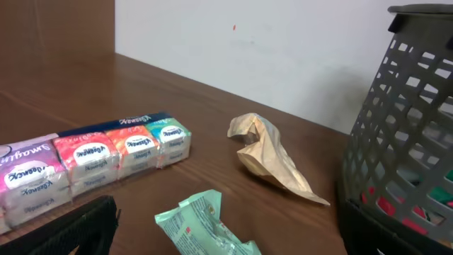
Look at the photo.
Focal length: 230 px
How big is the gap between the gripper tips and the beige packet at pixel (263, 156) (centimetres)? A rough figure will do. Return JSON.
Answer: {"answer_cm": 25}
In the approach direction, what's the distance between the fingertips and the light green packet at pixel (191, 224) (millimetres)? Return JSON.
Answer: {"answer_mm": 97}
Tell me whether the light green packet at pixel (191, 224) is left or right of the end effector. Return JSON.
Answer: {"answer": "left"}
